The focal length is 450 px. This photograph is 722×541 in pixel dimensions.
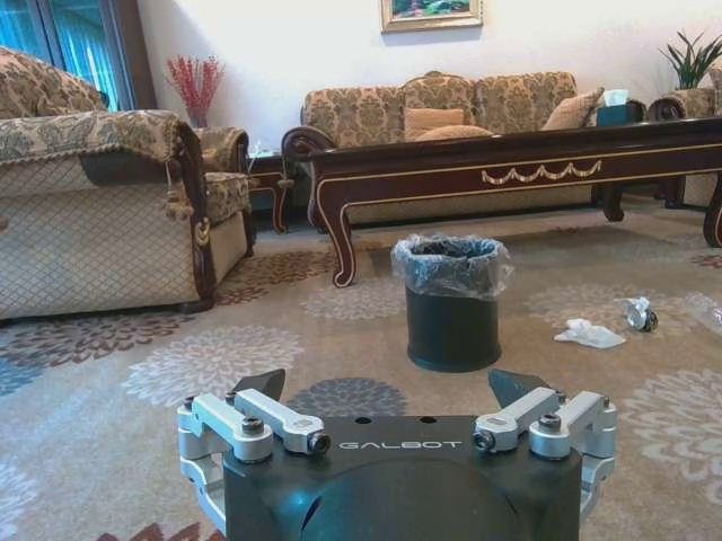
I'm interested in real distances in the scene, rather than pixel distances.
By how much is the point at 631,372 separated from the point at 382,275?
1025 mm

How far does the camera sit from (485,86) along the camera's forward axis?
3.301m

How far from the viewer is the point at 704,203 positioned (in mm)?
2440

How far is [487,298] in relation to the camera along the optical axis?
0.974m

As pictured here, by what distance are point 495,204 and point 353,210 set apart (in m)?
0.921

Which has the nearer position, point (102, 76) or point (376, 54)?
point (102, 76)

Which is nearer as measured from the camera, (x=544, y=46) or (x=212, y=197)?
(x=212, y=197)

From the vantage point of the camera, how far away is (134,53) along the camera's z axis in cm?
313.3

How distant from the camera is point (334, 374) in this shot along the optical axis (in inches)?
40.97

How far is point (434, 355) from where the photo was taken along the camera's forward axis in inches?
40.12

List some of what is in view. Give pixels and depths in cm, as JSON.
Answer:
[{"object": "bin", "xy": [451, 302], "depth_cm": 96.3}, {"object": "tissue", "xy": [587, 331], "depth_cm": 110.9}]

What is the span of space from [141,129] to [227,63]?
251.8 cm

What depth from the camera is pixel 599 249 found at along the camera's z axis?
189.9cm

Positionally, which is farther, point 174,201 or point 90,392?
point 174,201

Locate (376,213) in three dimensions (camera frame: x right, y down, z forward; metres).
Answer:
(0.087, -0.401, 2.819)

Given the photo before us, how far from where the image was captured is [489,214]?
293.6 centimetres

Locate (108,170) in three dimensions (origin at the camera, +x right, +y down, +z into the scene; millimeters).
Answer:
(-734, -308, 1276)

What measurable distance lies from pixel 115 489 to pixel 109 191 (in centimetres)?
98.7
